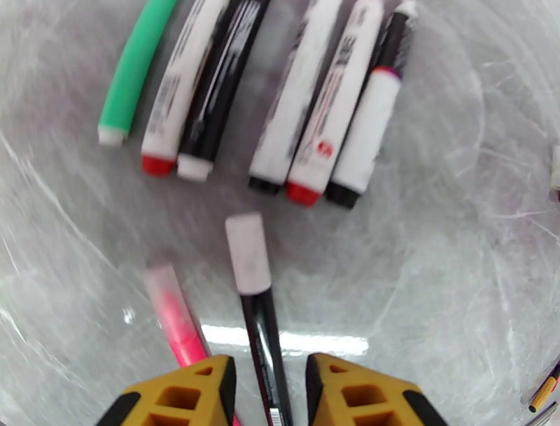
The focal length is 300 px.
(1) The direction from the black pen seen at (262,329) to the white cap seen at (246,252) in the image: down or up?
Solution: up
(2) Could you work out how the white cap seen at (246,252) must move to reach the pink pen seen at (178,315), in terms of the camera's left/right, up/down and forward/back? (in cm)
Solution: left by 3.2 cm, down by 2.9 cm and forward by 0.1 cm
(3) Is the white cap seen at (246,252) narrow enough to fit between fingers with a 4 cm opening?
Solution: yep
